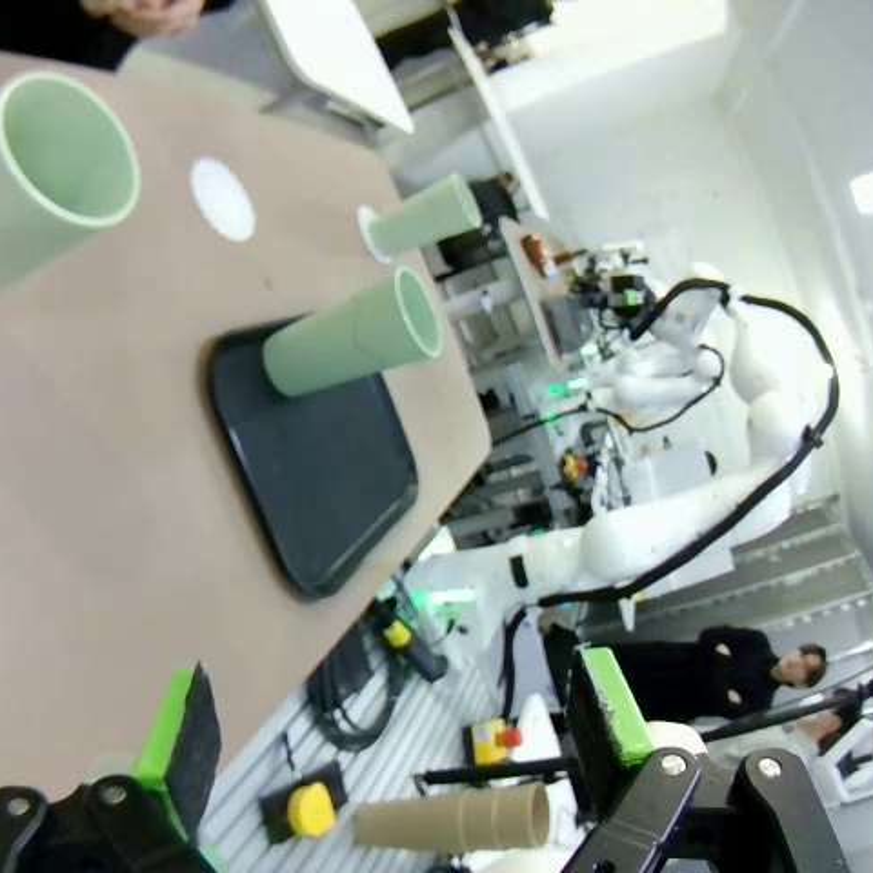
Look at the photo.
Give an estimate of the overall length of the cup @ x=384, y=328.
Around 17.1 centimeters, longest side.
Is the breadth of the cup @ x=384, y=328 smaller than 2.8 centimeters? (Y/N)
N
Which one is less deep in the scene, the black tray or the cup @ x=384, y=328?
Pretty sure it's the cup.
